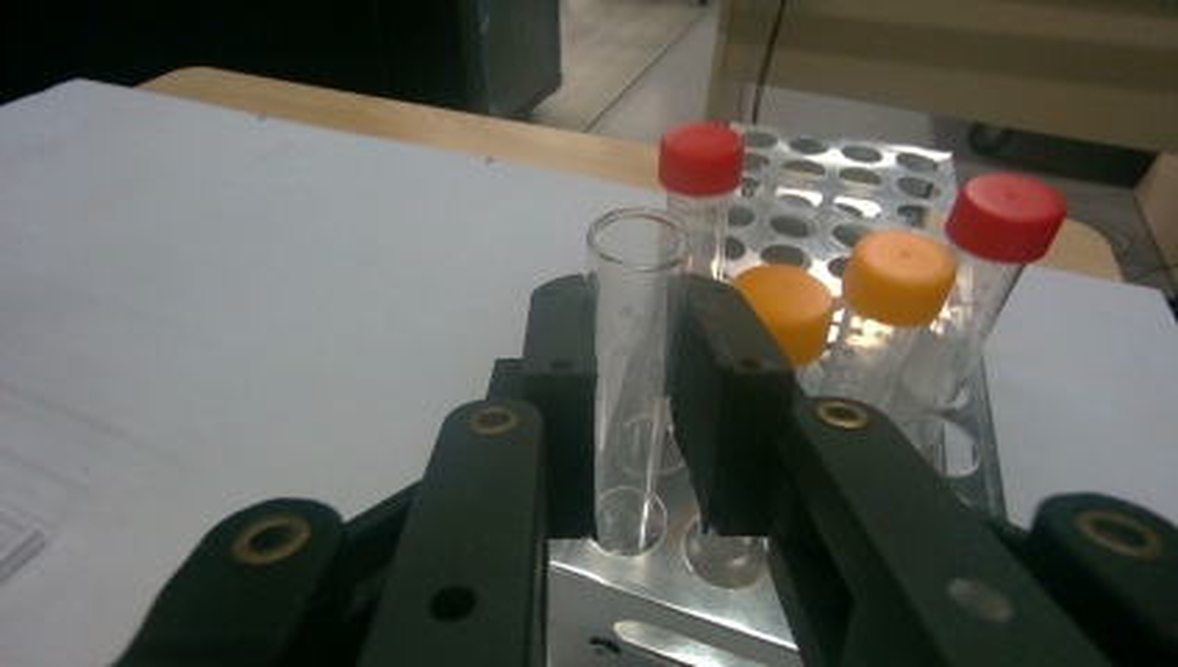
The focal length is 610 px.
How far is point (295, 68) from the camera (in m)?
1.29
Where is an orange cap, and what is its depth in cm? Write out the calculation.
Pixel: (787, 295)
Endpoints: (767, 267), (824, 346)
Size in pixels = sqrt((824 - 767)^2 + (346 - 267)^2) = 97 px
True size: about 1.9 cm
Depth = focal length * true size / size in pixels = 610 * 1.9 / 97 = 11.9 cm
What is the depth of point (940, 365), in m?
0.16
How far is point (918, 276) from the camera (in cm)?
12.0
